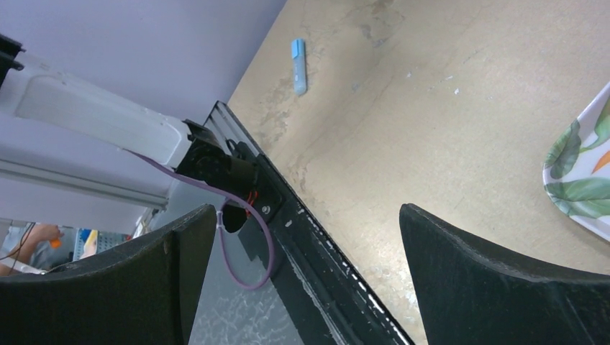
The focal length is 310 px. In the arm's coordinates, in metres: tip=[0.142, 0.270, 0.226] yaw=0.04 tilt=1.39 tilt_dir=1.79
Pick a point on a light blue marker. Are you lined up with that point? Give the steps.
Light blue marker: at (299, 72)
Spot straight below the gripper: (466, 261)
Offset right in the image: about -0.204 m
Offset up in the image: about 0.340 m
Image right, in the arm's axes = (cos(yaw), sin(yaw)) = (cos(0.04), sin(0.04)) = (0.999, 0.040)
Image up, in the arm's axes = (-sin(yaw), cos(yaw)) = (-0.040, 0.999)
Move = offset right * image right + offset up * image up = -0.204 * (0.999, 0.040) + 0.340 * (-0.040, 0.999) = (-0.217, 0.332) m
Goal = tip + move = (0.142, 0.270) + (-0.217, 0.332) = (-0.075, 0.602) m
Distance to move = sqrt((-0.217)^2 + 0.332^2) = 0.397 m
Lined up (within 0.02 m)? 0.397 >= 0.02, so no
